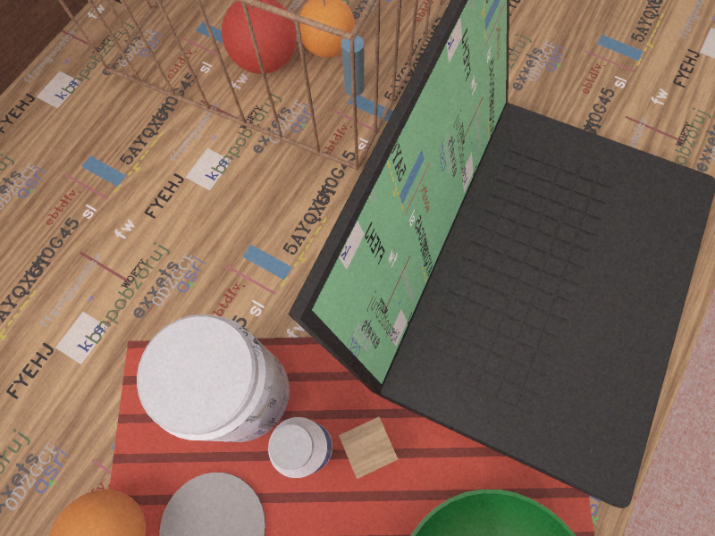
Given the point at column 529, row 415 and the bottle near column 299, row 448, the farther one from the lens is the point at column 529, row 415.
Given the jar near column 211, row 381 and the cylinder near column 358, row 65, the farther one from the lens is the cylinder.
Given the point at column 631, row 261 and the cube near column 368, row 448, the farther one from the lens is the point at column 631, row 261.
